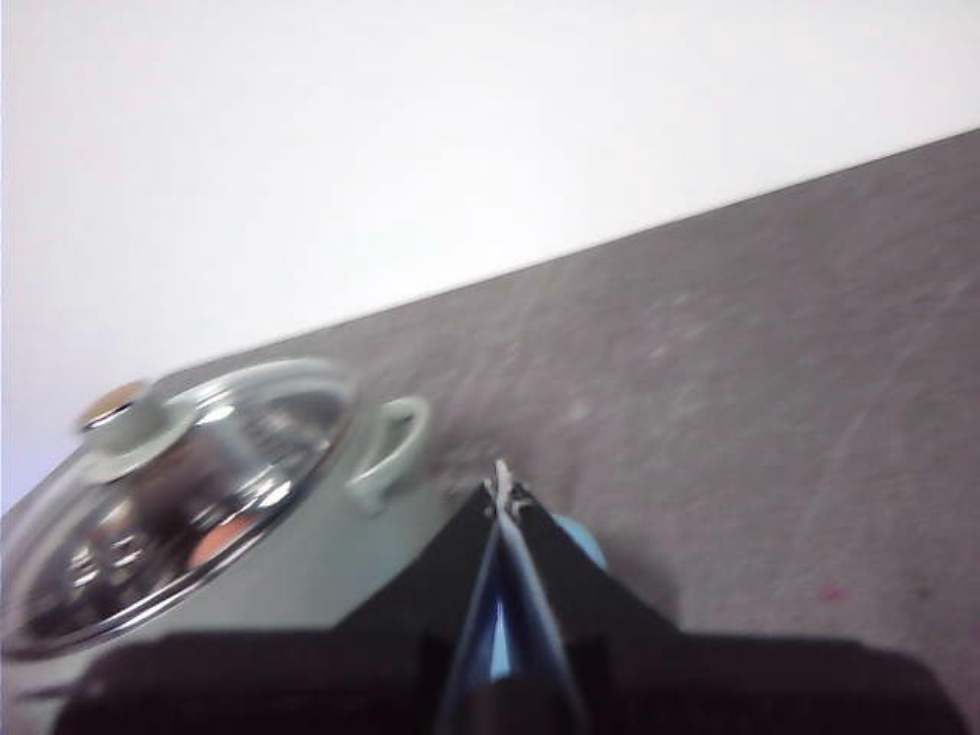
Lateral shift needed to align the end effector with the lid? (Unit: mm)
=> 212 to the left
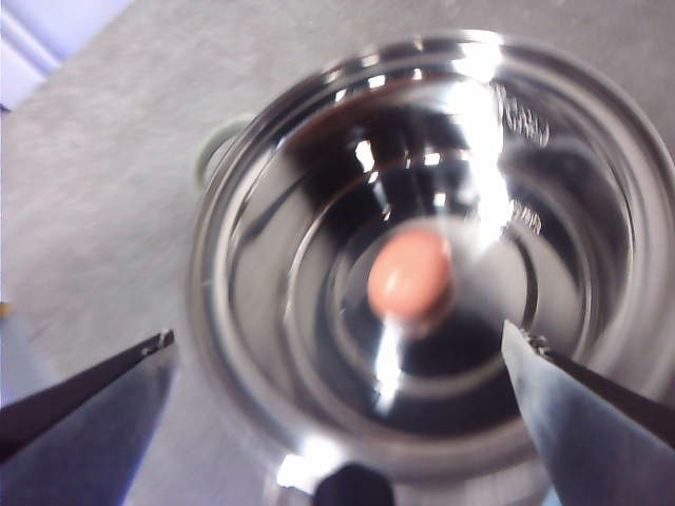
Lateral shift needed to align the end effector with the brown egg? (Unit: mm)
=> 37 to the right
